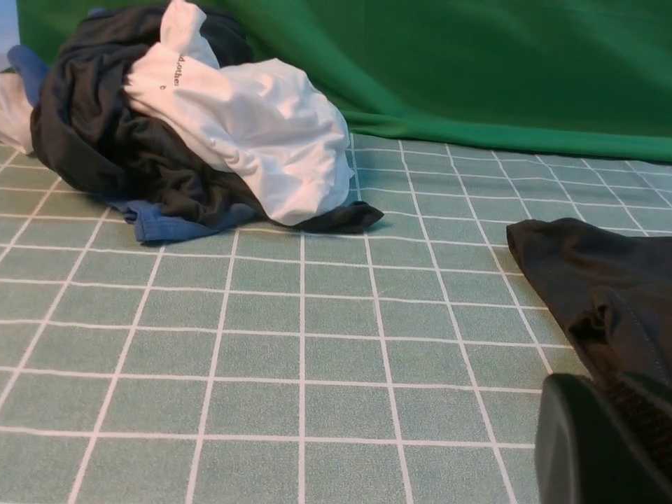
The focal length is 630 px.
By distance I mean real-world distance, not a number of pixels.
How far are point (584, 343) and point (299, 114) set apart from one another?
26.5 centimetres

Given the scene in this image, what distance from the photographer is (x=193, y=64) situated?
0.458 metres

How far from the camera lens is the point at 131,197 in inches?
18.47

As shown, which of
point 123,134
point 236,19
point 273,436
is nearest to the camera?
point 273,436

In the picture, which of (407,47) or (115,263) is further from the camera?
(407,47)

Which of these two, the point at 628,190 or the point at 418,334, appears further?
the point at 628,190

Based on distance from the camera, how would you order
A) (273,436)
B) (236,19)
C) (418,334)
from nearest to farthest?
(273,436), (418,334), (236,19)

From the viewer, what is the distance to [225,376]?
332 millimetres

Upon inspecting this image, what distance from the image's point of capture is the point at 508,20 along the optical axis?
0.608 metres

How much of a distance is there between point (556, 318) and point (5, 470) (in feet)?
1.024

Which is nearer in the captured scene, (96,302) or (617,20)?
(96,302)

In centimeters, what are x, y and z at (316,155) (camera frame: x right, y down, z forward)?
(-1.5, -7.4, 48.4)

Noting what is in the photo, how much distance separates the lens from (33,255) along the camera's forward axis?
0.411 metres

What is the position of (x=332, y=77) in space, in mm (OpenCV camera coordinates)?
(-4, -174, 631)

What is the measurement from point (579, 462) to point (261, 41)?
1.944 feet

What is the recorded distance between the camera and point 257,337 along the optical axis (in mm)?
361

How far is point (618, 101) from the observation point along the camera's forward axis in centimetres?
64.4

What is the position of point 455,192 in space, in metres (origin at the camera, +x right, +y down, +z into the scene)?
(0.104, -0.052, 0.551)

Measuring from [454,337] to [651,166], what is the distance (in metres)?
0.387

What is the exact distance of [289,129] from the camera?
481 mm

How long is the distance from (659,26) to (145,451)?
1.955ft

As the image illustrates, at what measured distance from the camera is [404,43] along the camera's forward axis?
2.040 ft

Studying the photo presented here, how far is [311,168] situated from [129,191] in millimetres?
134
